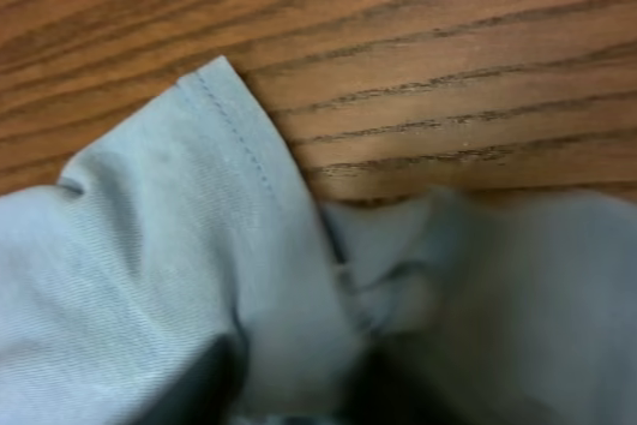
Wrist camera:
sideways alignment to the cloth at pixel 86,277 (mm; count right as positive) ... -63
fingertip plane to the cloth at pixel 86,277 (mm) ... 29
